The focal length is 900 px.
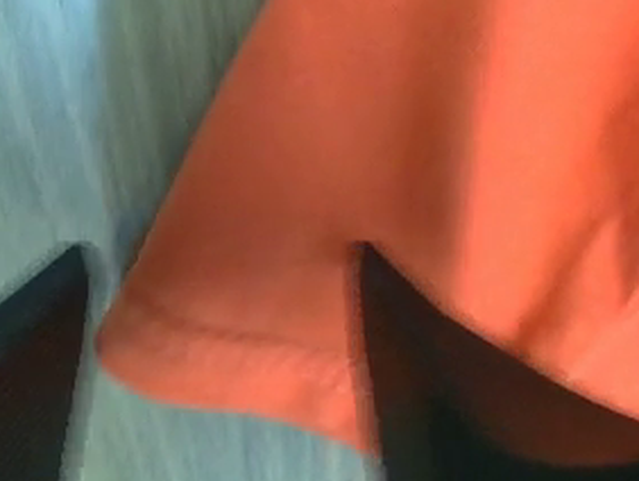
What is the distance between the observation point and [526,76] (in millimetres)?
138

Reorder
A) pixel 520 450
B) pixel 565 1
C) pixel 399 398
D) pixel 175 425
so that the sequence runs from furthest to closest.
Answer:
1. pixel 175 425
2. pixel 565 1
3. pixel 399 398
4. pixel 520 450

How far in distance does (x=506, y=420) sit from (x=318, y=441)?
0.395 ft

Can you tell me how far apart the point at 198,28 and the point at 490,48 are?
0.045 metres

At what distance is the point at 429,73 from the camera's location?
13.8cm

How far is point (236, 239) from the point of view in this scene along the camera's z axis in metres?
0.159

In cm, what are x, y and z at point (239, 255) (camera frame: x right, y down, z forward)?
(-1.5, 0.2, 16.1)

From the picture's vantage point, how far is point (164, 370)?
0.176m

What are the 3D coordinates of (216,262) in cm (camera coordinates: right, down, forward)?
(-1.9, 0.4, 16.2)

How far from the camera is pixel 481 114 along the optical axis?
0.142 meters

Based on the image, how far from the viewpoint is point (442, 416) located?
0.081m

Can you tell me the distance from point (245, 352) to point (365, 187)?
0.043m

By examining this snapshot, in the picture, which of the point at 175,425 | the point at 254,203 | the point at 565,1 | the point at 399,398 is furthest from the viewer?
the point at 175,425

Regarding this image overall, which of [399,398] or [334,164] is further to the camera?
[334,164]

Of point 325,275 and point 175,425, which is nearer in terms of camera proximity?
point 325,275

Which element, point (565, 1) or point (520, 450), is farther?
point (565, 1)

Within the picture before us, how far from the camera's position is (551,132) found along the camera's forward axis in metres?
0.145

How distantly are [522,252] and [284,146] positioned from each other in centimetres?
4.5

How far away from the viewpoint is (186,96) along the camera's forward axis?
0.145 m

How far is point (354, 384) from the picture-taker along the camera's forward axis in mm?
178

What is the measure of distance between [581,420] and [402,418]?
2.3 centimetres

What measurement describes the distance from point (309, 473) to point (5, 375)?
116mm

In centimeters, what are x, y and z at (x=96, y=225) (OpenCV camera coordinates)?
(-4.1, -0.3, 16.1)
